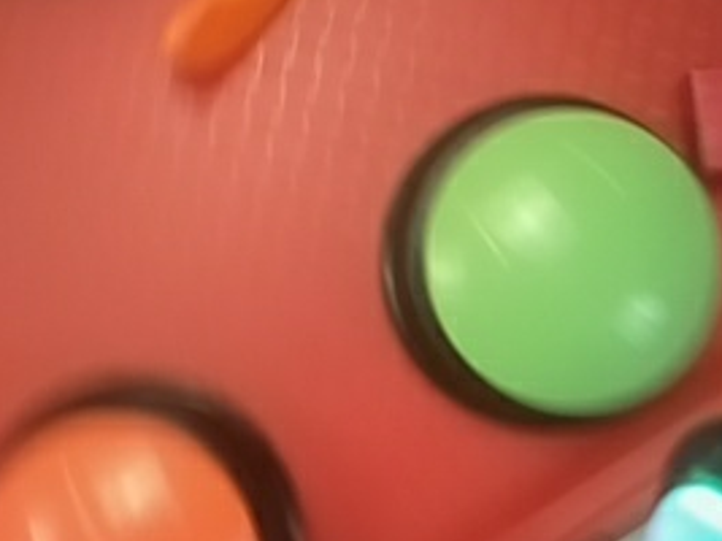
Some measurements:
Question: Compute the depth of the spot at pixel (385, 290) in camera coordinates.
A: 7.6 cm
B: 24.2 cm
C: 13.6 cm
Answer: B

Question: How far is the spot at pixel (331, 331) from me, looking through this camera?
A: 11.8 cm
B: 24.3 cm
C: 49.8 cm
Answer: B

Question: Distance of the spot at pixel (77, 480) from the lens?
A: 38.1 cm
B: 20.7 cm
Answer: B

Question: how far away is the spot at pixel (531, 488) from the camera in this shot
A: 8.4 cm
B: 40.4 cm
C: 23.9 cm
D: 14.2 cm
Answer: C

